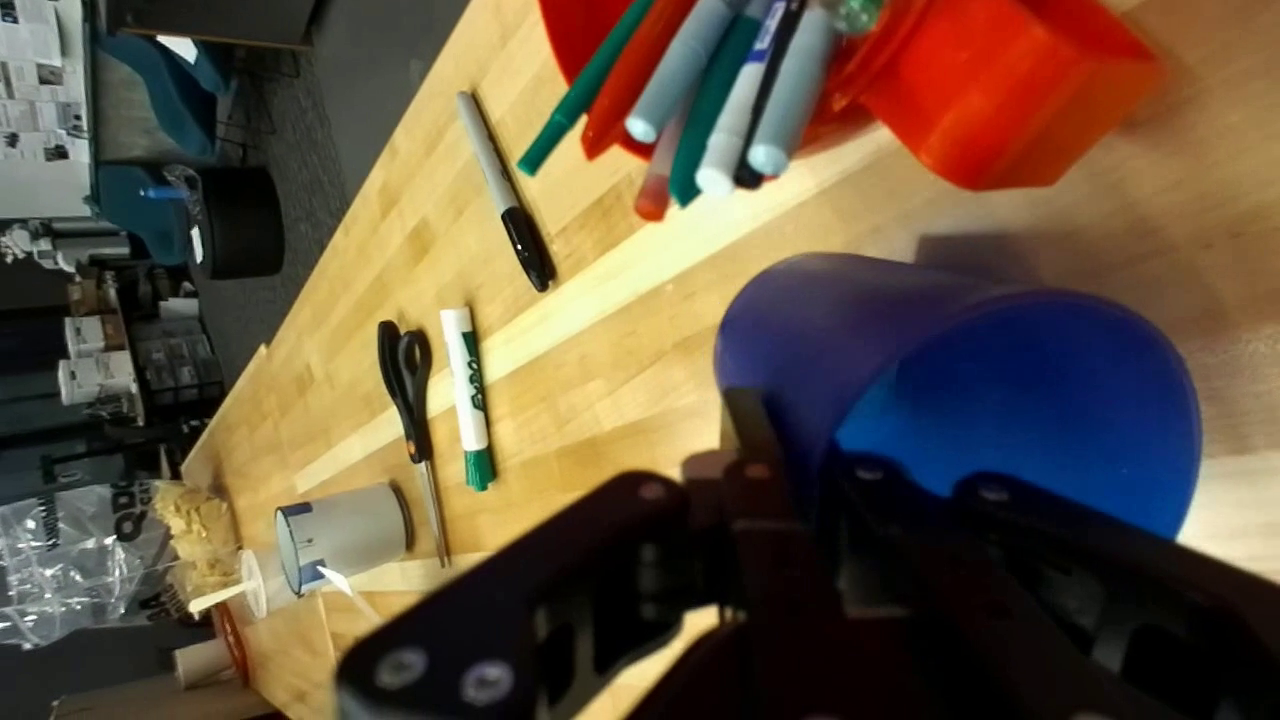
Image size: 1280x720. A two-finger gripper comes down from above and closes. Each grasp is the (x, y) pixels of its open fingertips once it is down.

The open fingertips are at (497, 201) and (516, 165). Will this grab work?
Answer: Yes

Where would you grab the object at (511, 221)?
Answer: [[481, 188], [510, 120]]

